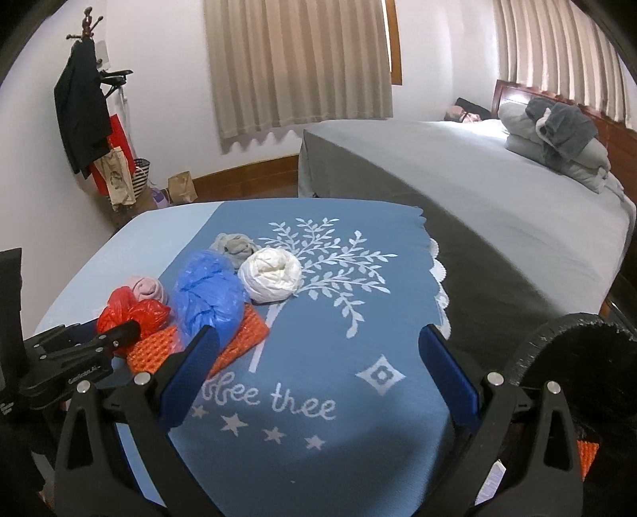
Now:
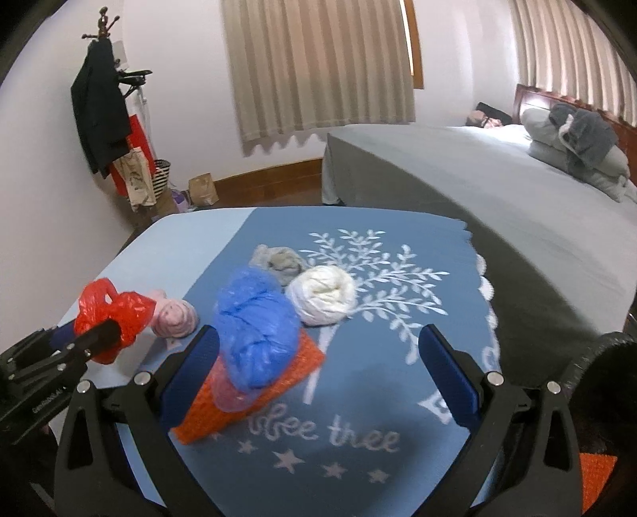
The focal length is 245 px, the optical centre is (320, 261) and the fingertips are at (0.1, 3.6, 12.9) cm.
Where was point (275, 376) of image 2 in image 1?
[223, 344]
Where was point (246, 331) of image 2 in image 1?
[196, 303]
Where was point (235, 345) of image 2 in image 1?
[187, 315]
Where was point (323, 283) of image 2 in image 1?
[268, 262]
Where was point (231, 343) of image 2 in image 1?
[184, 314]
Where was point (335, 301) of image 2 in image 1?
[280, 279]
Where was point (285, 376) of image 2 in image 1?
[232, 346]
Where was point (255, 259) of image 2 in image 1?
[213, 245]
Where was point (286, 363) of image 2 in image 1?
[232, 333]
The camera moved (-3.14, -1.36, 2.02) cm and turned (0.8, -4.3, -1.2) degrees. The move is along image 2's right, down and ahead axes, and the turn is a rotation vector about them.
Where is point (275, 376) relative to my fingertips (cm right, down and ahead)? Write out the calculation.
In image 1: (223, 344)
Lens distortion: too large to triangulate
Estimated depth ≈ 14.5 cm
Right of the camera ≈ -2.9 cm
Down from the camera ≈ 7.5 cm
Offset = (right, down, depth) − fingertips = (-2.9, 7.5, 14.5) − (0.1, 3.6, 12.9) = (-3.0, 3.9, 1.6) cm
Would closing now pinch that exact spot? no
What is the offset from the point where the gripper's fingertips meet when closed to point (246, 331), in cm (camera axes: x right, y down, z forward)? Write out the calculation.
In image 1: (196, 303)
Lens distortion: too large to triangulate
Estimated depth ≈ 14.7 cm
Right of the camera ≈ -4.7 cm
Down from the camera ≈ 4.5 cm
Offset = (right, down, depth) − fingertips = (-4.7, 4.5, 14.7) − (0.1, 3.6, 12.9) = (-4.8, 0.9, 1.8) cm
Would closing now pinch that exact spot? no
